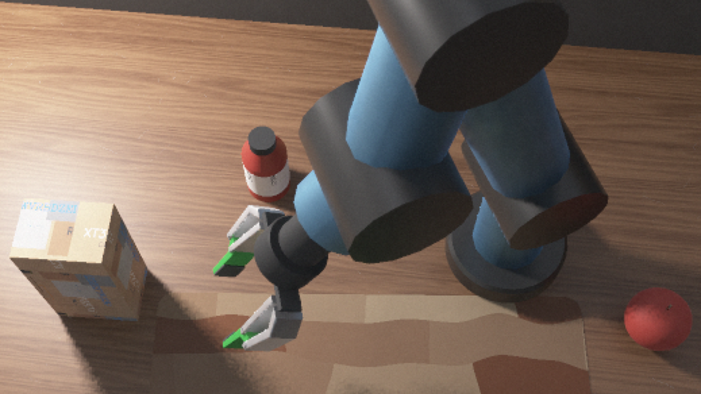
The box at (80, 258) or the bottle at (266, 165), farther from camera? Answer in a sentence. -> The bottle is further away.
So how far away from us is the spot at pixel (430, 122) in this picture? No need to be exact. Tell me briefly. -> Somewhere near 23 inches.
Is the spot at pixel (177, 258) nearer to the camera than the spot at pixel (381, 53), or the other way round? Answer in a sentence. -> It looks like the spot at pixel (381, 53) is nearer.
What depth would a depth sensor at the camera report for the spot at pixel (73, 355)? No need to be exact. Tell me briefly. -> Looks like 37 inches.
